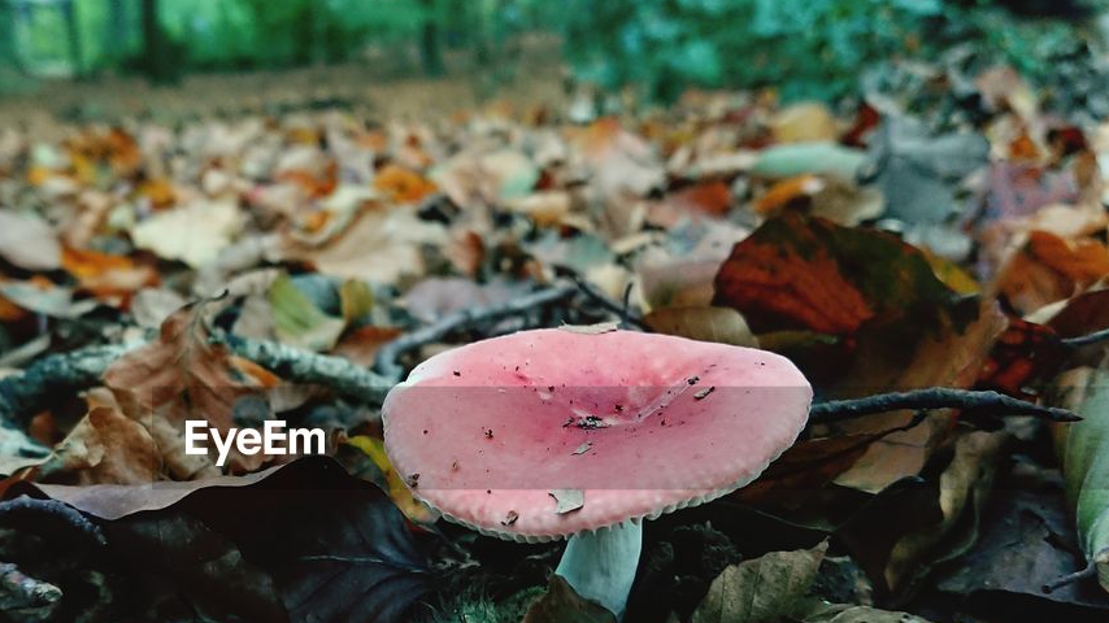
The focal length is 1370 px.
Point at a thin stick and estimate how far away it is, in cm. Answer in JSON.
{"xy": [934, 405], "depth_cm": 21.8}
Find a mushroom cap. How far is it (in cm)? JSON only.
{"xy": [590, 427], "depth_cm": 20.5}
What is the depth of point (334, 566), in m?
0.23
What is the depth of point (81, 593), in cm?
23.8
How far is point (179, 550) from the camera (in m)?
0.22
